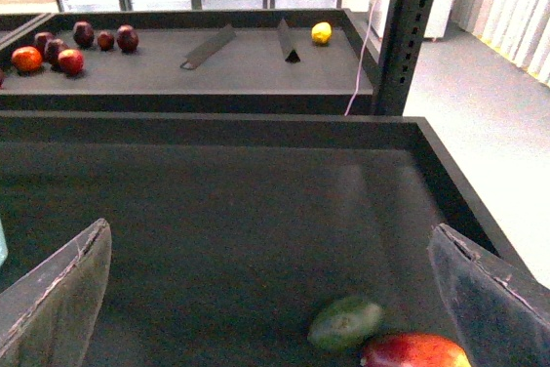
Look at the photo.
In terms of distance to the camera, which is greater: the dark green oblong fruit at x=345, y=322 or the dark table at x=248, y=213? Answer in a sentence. Of the dark green oblong fruit at x=345, y=322 and the dark table at x=248, y=213, the one farther from the camera is the dark table.
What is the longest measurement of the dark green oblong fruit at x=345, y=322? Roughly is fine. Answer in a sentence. Measured along its longest side, the dark green oblong fruit at x=345, y=322 is about 9 centimeters.
